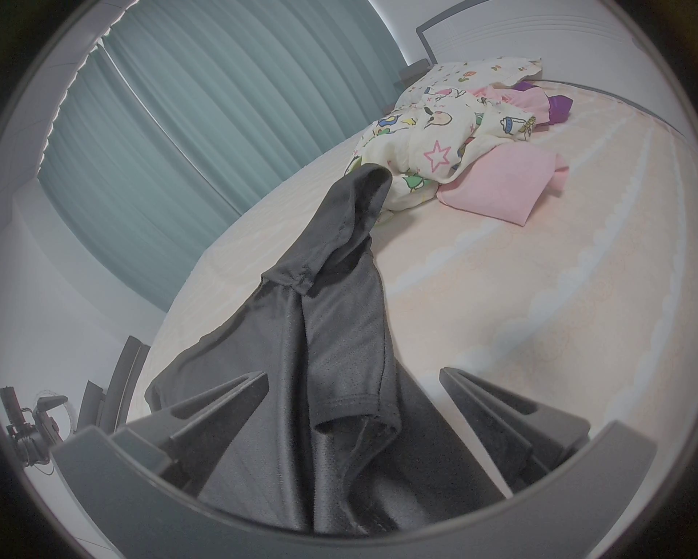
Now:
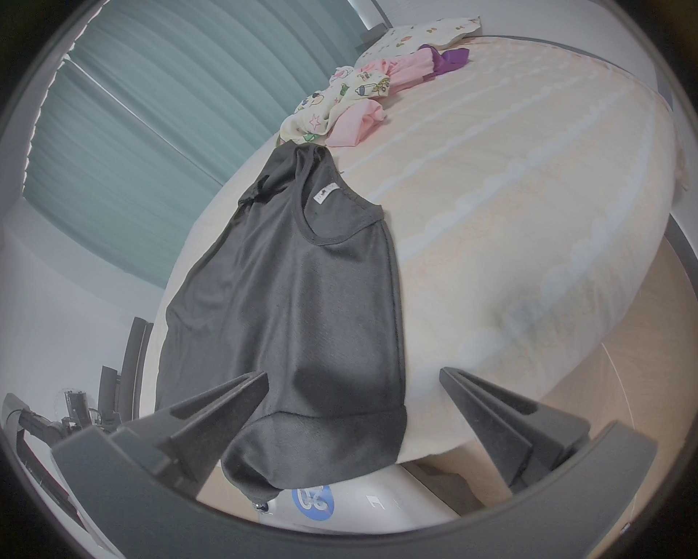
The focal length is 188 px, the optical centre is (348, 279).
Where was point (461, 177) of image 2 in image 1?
out of view
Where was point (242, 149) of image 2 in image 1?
[266, 179]
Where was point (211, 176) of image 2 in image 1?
[229, 203]
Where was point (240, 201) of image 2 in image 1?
[268, 278]
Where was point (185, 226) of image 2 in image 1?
[195, 251]
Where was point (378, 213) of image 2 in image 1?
out of view
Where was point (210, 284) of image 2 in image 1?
hidden
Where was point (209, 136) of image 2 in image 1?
[233, 159]
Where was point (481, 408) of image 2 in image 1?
on the gripper
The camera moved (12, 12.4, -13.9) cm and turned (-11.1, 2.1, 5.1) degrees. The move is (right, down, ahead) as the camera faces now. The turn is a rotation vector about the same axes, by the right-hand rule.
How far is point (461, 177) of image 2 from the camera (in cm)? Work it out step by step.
In image 1: out of view, so can't triangulate
Estimated depth ≈ 12.7 cm
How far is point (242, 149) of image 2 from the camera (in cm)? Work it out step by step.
In image 1: (266, 179)
Lens distortion: too large to triangulate
Estimated depth ≈ 119.2 cm
